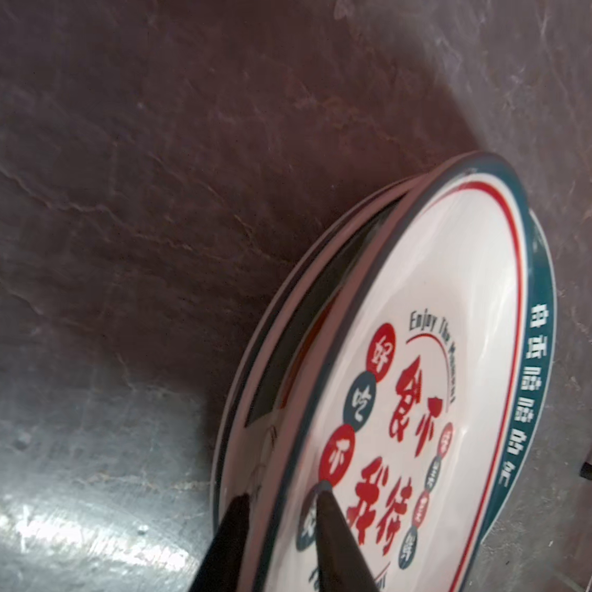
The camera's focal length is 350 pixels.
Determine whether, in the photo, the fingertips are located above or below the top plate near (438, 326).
below
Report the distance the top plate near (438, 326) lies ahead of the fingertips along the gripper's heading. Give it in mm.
72 millimeters
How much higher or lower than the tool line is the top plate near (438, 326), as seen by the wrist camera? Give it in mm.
13 millimeters up
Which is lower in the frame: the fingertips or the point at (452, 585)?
the point at (452, 585)
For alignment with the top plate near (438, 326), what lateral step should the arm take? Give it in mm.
67 millimeters right
